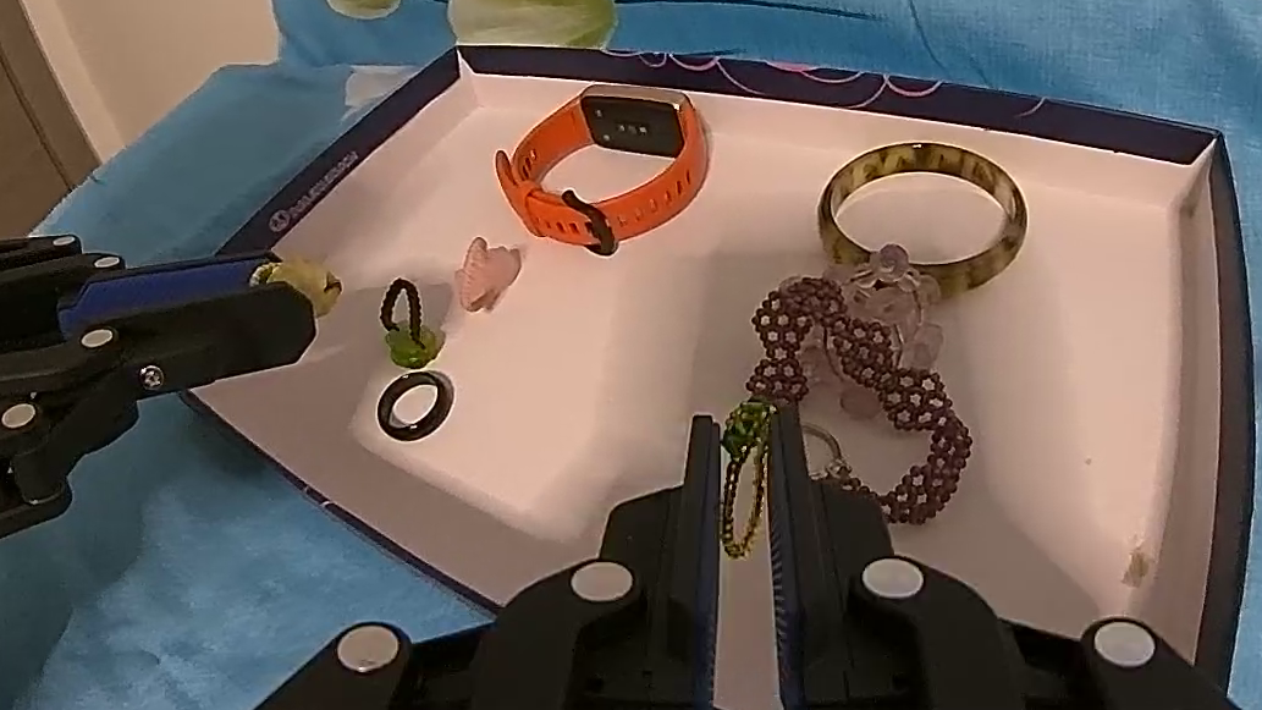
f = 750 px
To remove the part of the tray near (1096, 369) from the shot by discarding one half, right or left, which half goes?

right

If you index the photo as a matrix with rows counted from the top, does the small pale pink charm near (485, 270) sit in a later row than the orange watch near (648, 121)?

yes

